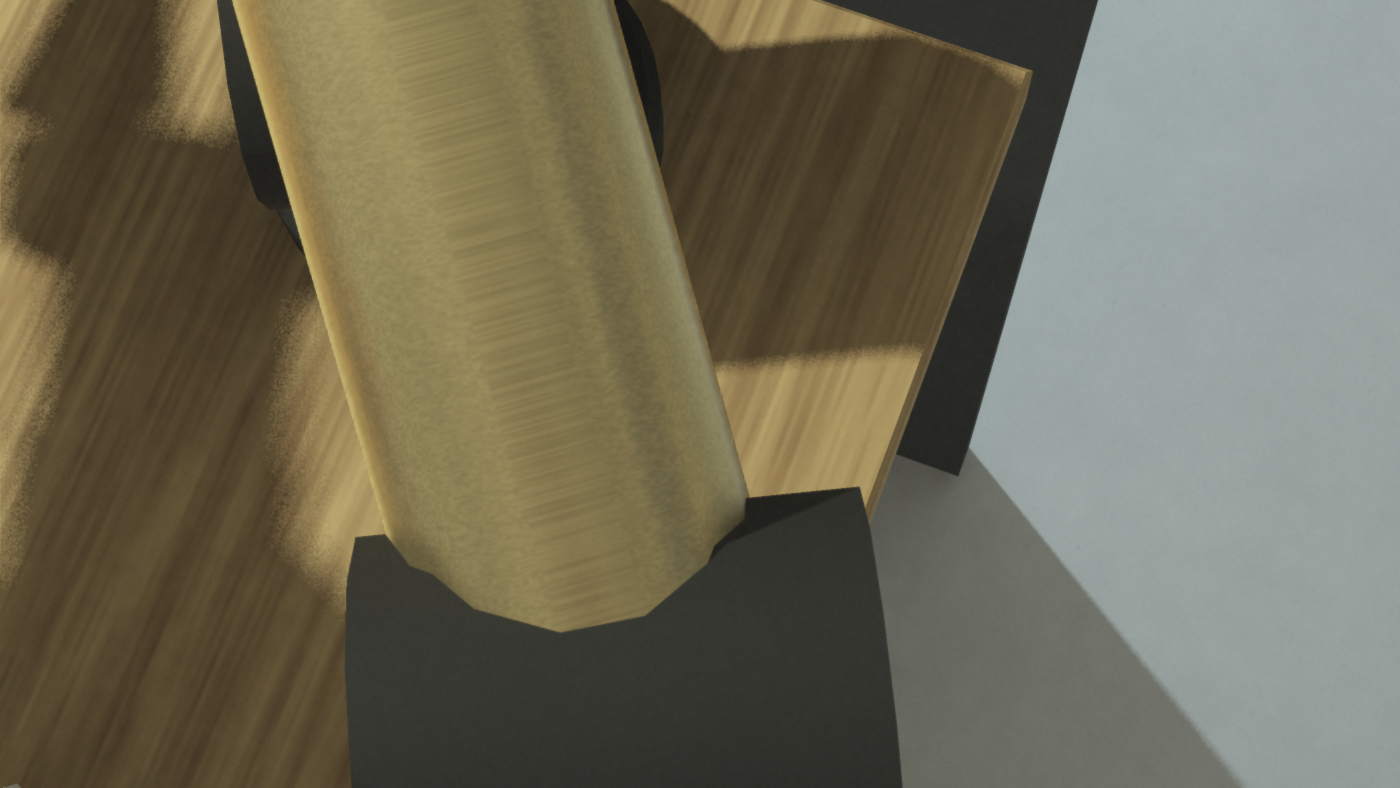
Operator: Tell me how far into the scene pixel (639, 531) sits, measured from the camera.
Robot: 0.535m
Operator: i need the depth for pixel (622, 6)
Robot: 0.853m
Operator: Work out how far pixel (328, 303) is from the camera's viewpoint.
Robot: 0.552m
